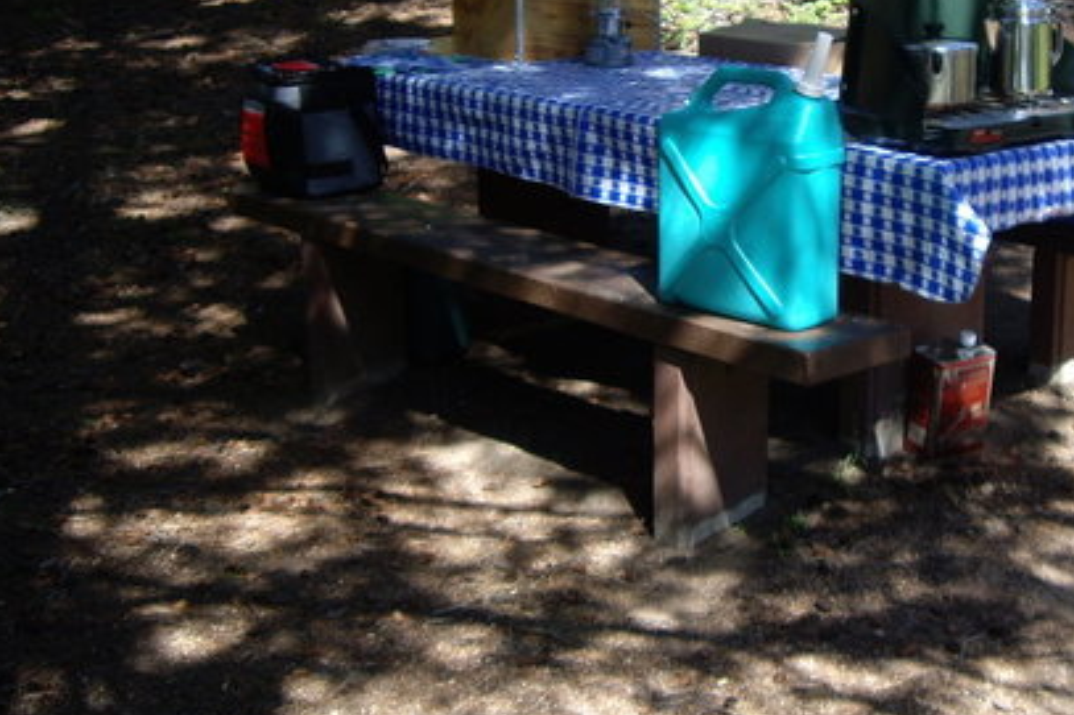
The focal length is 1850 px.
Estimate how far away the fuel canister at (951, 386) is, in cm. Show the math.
Edges: (961, 332), (960, 453)
Real size: about 29.2 cm
Size in the image = sqrt((961 - 960)^2 + (453 - 332)^2) = 121 px
Depth = focal length * real size / size in the image = 1850 * 29.2 / 121 = 446.4 cm
